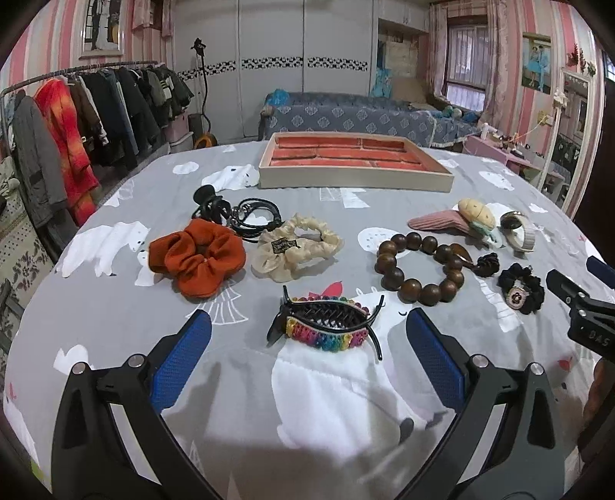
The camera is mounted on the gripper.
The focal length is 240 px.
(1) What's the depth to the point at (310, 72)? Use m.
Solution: Around 2.809 metres.
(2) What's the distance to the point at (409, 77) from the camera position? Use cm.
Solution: Around 288.6 centimetres.
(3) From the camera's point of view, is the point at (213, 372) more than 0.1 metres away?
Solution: Yes
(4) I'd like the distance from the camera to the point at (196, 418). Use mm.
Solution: 113 millimetres or so.
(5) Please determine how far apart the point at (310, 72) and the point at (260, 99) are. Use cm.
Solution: About 84.3 centimetres apart.
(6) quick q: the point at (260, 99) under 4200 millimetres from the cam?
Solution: Yes
